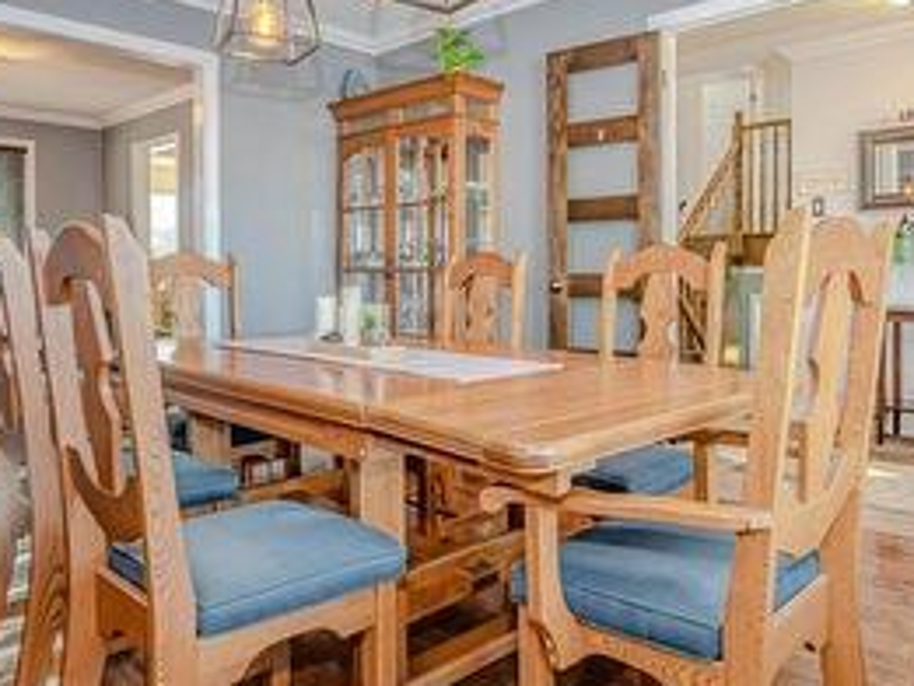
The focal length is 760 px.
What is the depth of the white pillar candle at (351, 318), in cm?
238.7
